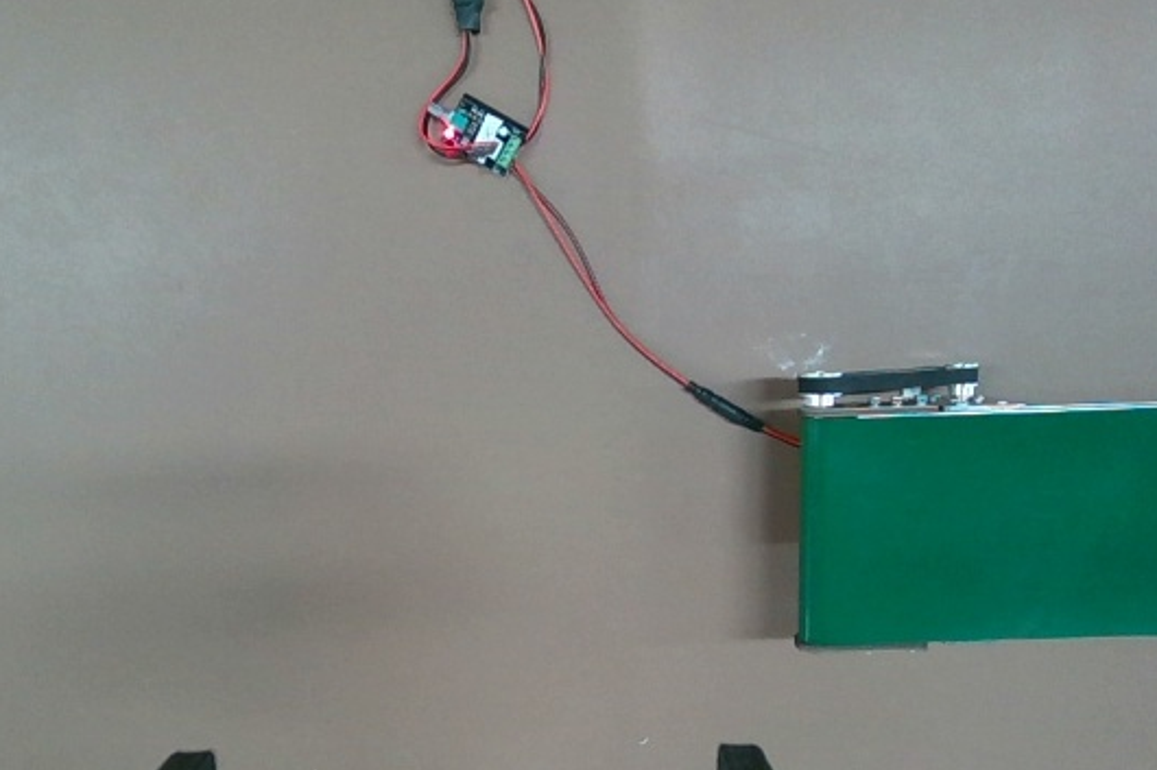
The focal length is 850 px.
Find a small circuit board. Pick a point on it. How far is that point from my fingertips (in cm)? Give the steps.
Where the fingertips would meet: pixel (473, 767), depth ~ 16.4 cm
Small circuit board: pixel (479, 123), depth ~ 55.1 cm
Ahead = object depth - fingertip depth = 55.1 - 16.4 = 38.7 cm
Right of the fingertips ~ -2.0 cm
Down from the fingertips ~ -27.5 cm
Total distance = sqrt(ahead**2 + right**2 + down**2) = sqrt(38.7**2 + (-2.0)**2 + (-27.5)**2) = 47.5 cm
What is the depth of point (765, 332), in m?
0.579
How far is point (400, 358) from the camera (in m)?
0.590
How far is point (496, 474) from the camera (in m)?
0.602
